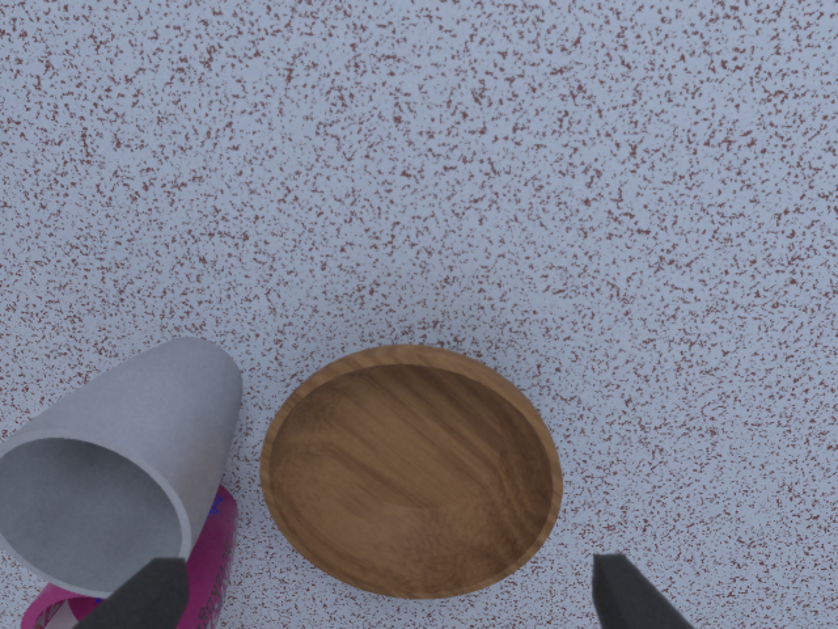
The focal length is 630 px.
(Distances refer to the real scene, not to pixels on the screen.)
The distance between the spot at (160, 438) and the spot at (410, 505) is 4.6 in.
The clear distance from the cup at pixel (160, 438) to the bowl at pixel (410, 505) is 0.4 in.
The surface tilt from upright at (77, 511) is 6°.
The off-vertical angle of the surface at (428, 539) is 40°.
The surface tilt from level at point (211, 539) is 81°.
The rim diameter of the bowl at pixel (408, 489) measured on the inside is 3.9 in.
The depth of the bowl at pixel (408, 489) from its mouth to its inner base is 1.1 in.
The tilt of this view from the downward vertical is 25°.
